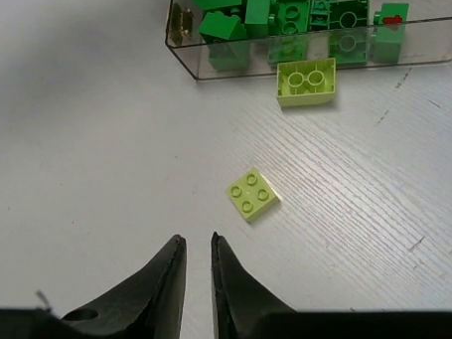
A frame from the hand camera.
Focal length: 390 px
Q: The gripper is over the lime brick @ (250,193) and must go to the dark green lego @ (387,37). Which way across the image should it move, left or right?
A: right
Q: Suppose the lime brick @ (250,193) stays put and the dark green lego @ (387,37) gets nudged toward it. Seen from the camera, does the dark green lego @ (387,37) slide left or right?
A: left
